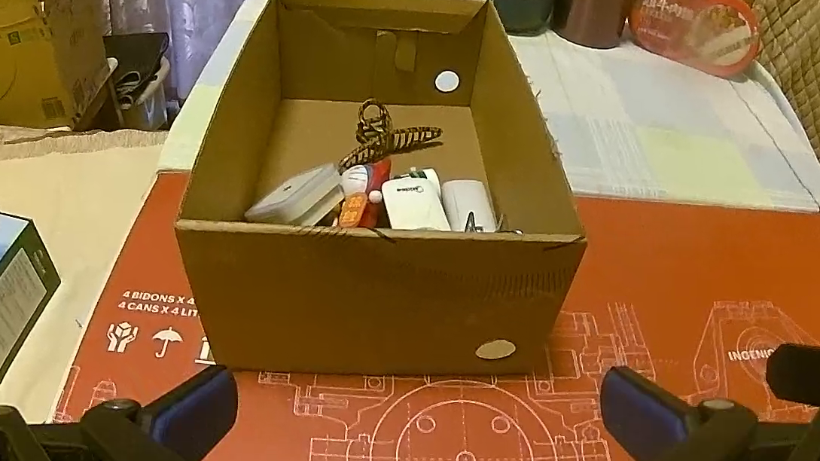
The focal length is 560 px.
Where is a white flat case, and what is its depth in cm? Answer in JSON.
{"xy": [296, 200], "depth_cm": 38.9}
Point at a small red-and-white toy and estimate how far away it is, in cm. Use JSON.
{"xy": [364, 193], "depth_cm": 42.4}
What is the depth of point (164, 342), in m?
0.354
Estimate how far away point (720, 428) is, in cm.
8.1
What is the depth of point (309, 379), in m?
0.349
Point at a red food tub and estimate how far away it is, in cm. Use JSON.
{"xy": [695, 23], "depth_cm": 72.5}
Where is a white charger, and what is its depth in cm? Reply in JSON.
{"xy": [413, 204], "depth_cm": 41.2}
